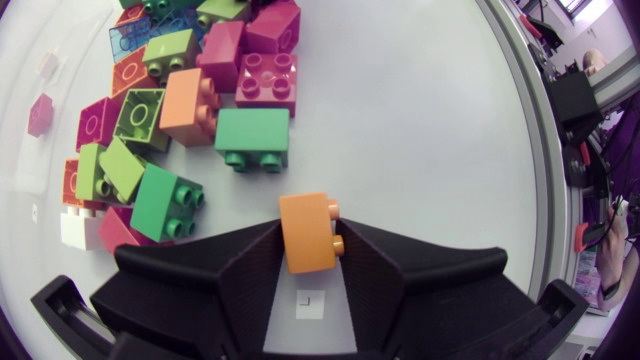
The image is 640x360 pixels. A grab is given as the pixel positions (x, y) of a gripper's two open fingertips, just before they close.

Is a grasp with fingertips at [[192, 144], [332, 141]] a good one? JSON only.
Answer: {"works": false, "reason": "blocked"}

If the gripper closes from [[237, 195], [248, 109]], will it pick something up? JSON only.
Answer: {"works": true}

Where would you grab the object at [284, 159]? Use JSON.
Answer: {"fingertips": [[214, 165], [307, 134]]}

